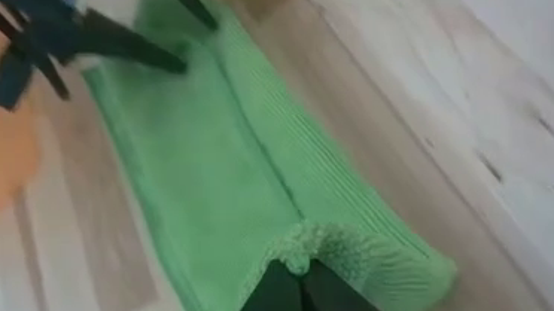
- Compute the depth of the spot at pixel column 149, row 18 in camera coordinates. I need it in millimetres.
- The camera is 335 millimetres from the spot at pixel column 149, row 18.
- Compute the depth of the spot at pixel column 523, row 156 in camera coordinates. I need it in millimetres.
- The camera is 205 millimetres from the spot at pixel column 523, row 156.
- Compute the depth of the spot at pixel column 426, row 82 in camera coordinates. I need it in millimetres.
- The camera is 236 millimetres from the spot at pixel column 426, row 82.
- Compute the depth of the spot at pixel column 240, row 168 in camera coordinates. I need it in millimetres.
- The camera is 266 millimetres from the spot at pixel column 240, row 168.
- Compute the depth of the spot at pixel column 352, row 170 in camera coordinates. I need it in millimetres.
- The camera is 234 millimetres from the spot at pixel column 352, row 170.
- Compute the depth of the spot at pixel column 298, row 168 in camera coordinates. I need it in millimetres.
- The camera is 247 millimetres from the spot at pixel column 298, row 168.
